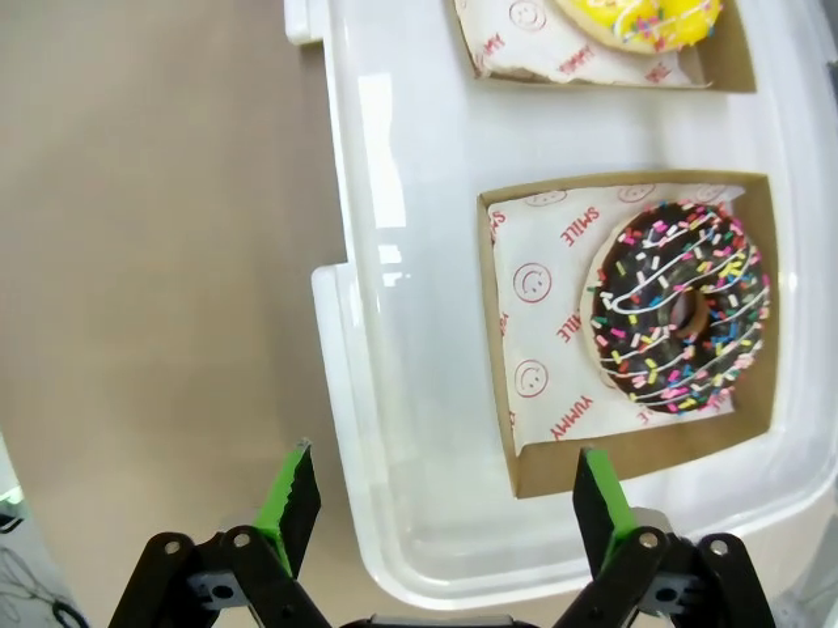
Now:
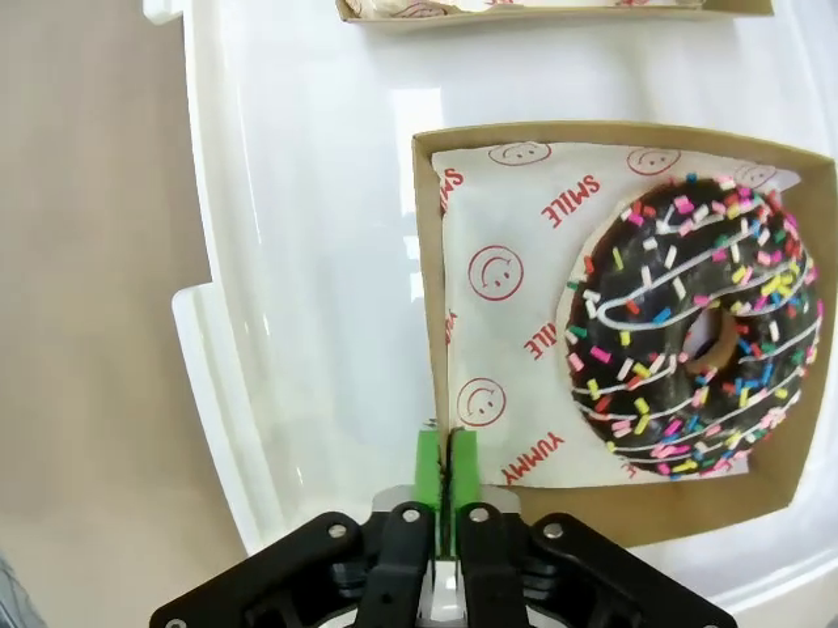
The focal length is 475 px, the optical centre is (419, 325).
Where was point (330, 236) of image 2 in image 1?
[436, 235]
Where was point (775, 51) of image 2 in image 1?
[755, 115]
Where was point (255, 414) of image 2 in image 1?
[371, 370]
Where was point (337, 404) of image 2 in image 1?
[430, 365]
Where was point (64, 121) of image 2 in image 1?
[176, 113]
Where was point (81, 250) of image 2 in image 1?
[192, 231]
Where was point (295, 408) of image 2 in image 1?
[395, 369]
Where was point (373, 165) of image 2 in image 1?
[471, 185]
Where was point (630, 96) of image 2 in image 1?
[650, 148]
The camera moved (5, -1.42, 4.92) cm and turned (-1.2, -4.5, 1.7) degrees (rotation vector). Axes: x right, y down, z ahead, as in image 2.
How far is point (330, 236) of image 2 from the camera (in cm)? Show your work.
Same point in image 1: (436, 235)
Lens distortion: small
With the camera's turn undone = (436, 235) rotated by (1.2, 4.5, -1.7) degrees = (471, 223)
Disparity in x = 471 - 330 = 141 px
Pixels from centre = 471 - 419 = 52 px
Depth = (focal length * move right - pixels from centre * move ahead) / disparity = (475 * 5 - 52 * 4.92) / 141 = (2375 - 255.84) / 141 = 2119.16 / 141 = 15.0 cm
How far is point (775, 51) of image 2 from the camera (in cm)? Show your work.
Same point in image 1: (755, 115)
Lens distortion: too large to triangulate
Depth by eye ≈ 12.2 cm
